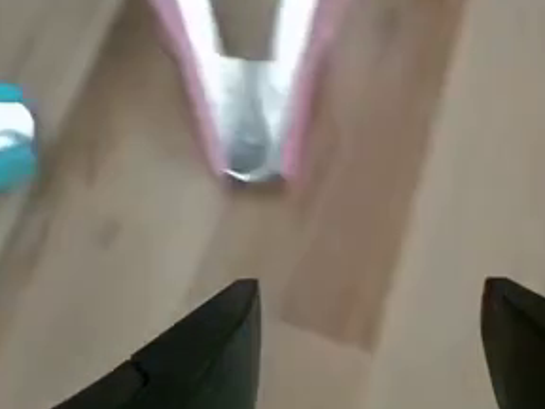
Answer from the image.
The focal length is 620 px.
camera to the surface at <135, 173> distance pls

15.2 cm

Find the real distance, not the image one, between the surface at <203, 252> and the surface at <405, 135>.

5.9 cm

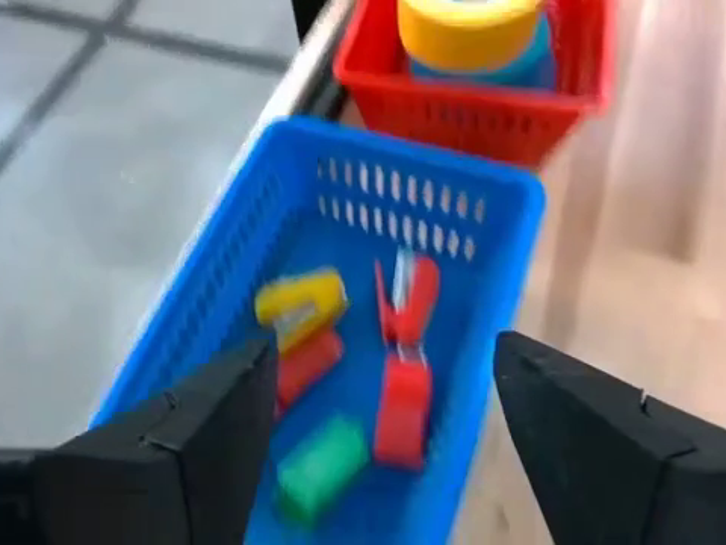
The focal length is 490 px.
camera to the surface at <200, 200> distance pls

128.9 cm

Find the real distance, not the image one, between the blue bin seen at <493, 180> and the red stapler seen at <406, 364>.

7.3 cm

